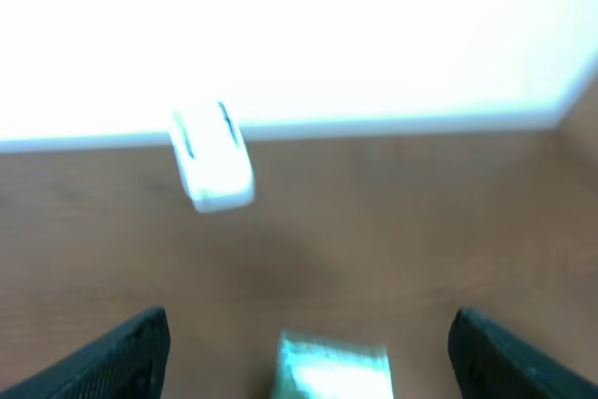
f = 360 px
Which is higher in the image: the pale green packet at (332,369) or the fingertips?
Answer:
the fingertips
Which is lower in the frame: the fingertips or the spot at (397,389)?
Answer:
the spot at (397,389)
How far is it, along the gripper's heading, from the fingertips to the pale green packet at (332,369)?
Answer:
0.184 m
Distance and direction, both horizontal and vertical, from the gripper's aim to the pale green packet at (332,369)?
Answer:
right: 0.027 m, then down: 0.246 m
